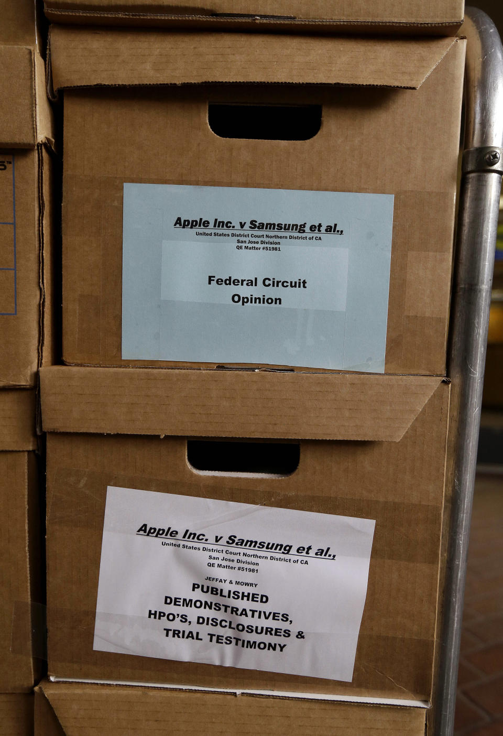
Would you say the brown cardboard box seen at <183, 150> is wider than 200 millimetres?
Answer: Yes
Which of these two is the bigger thing: the white paper label seen at <232, 584>, the box lid flap seen at <238, 58>?
Answer: The box lid flap
Work out how far the white paper label seen at <232, 584> is from the brown cardboard box seen at <183, 150>. Give it in mm.
Answer: 355 millimetres
